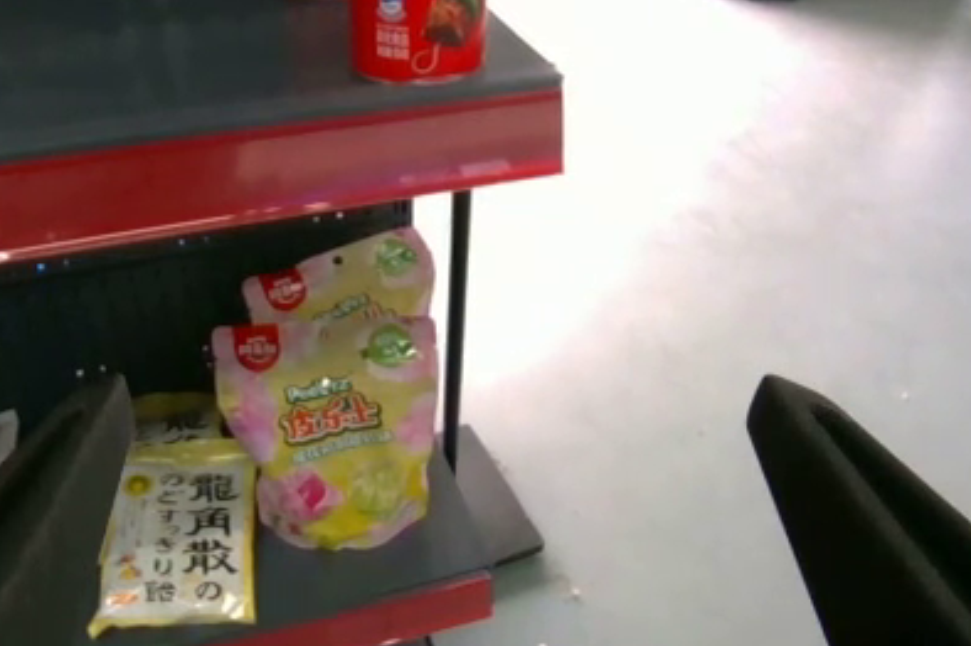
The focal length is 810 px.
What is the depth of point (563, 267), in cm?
200.8
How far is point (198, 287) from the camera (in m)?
0.794
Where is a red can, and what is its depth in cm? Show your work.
Pixel: (444, 40)
Edge pixels: (353, 34), (484, 34)
Size in pixels = 484 - 353 = 131 px
Physical size: about 6.1 cm
Depth = focal length * physical size / size in pixels = 810 * 6.1 / 131 = 37.7 cm
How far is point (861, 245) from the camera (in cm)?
211.4
